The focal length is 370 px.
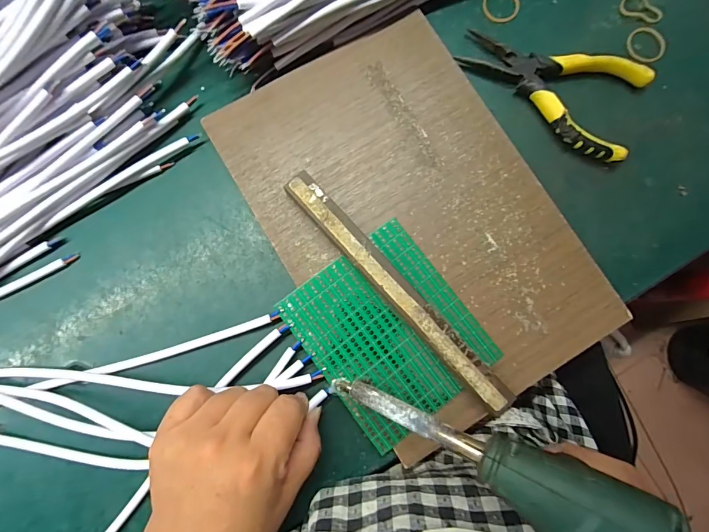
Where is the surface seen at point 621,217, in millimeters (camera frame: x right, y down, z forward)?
(211, -38, 295)

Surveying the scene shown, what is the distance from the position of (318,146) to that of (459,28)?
15.8 centimetres

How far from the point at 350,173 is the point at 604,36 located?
244 millimetres

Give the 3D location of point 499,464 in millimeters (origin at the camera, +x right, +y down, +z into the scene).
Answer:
(74, 102, 192)

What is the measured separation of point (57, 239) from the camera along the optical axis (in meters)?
0.279

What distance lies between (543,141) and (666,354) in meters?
0.908

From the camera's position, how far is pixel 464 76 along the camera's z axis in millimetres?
299

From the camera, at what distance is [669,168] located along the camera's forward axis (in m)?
0.297

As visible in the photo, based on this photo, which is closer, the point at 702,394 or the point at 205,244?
the point at 205,244

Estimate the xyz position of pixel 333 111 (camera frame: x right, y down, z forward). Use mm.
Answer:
(-16, -120, 290)

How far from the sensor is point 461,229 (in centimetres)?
28.3

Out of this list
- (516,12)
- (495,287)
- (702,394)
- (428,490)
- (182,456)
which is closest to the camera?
(182,456)

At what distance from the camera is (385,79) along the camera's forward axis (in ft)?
0.970

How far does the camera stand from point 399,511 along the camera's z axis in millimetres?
214

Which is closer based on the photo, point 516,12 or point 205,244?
point 205,244

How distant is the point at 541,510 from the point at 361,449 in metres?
0.123

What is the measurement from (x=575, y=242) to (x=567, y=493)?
0.176m

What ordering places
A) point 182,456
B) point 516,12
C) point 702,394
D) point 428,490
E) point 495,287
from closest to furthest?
point 182,456 → point 428,490 → point 495,287 → point 516,12 → point 702,394

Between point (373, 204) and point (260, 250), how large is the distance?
93 mm

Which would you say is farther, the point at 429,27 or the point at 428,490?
the point at 429,27

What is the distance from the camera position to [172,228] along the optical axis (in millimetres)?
286

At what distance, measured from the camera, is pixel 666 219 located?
0.291 meters

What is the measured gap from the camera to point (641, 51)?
0.306 metres
